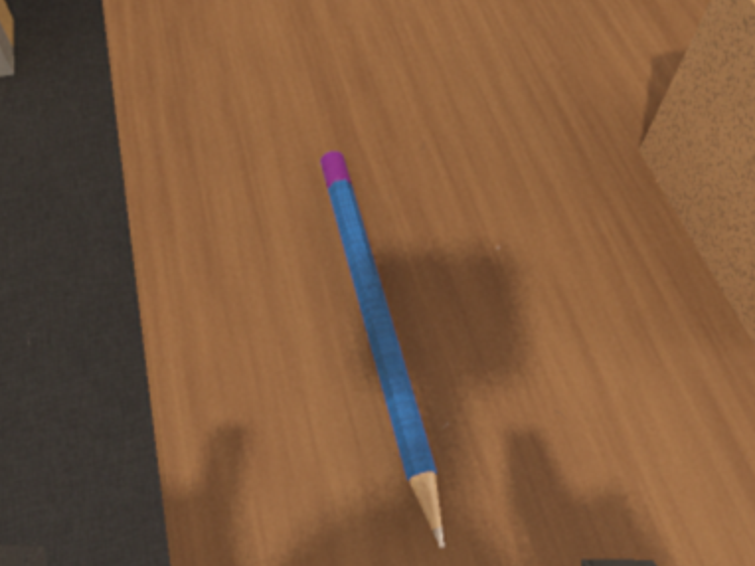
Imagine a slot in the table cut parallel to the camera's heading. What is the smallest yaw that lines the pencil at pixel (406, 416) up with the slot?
About 16°.
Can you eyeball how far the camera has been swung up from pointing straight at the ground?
About 32°.
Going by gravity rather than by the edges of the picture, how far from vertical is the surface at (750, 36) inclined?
About 0°.
